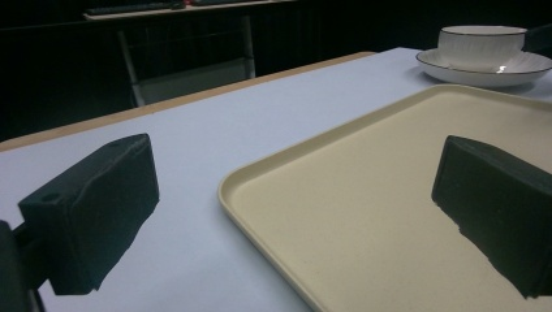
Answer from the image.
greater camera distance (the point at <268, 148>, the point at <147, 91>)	the point at <147, 91>
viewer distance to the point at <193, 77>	179 cm
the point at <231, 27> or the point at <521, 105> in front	the point at <521, 105>
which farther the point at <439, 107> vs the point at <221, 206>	the point at <439, 107>
